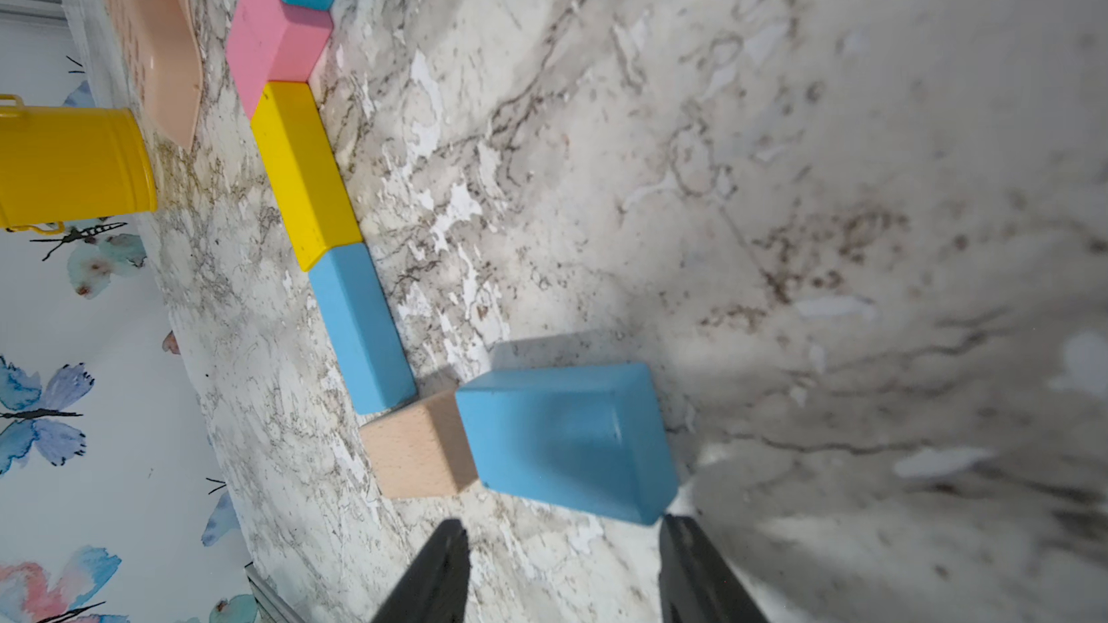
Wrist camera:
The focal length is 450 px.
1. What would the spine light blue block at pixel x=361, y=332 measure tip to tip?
~5.7 cm.
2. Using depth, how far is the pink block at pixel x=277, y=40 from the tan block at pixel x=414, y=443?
~13.1 cm.
